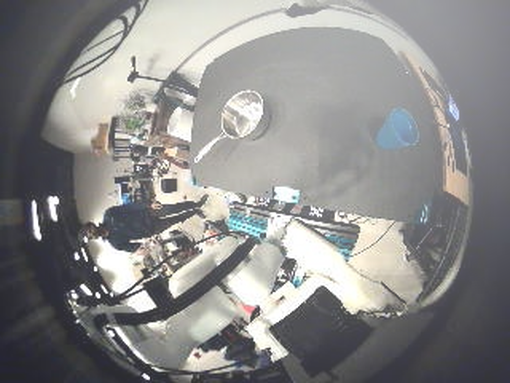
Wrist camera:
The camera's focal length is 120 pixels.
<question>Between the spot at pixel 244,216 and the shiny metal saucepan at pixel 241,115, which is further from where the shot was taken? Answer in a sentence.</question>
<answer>The spot at pixel 244,216 is further away.</answer>
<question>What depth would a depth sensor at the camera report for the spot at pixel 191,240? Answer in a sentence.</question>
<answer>The spot at pixel 191,240 sits about 2375 millimetres away.</answer>
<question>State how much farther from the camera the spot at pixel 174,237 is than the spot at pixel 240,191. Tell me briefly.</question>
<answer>Looks like 1824 millimetres.</answer>
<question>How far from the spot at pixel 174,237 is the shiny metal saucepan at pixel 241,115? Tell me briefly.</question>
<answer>approx 2899 millimetres</answer>
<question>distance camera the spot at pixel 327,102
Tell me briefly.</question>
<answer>About 302 millimetres from the camera.</answer>
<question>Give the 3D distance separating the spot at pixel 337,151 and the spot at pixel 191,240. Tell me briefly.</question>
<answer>Estimated: 2891 millimetres.</answer>
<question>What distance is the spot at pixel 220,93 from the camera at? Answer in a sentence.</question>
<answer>It's about 539 millimetres away.</answer>
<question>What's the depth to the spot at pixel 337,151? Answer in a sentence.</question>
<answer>That's 310 millimetres.</answer>
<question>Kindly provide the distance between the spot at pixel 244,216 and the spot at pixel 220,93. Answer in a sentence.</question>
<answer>I get 674 millimetres.</answer>
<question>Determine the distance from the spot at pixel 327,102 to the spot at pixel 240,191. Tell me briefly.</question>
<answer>~465 millimetres</answer>
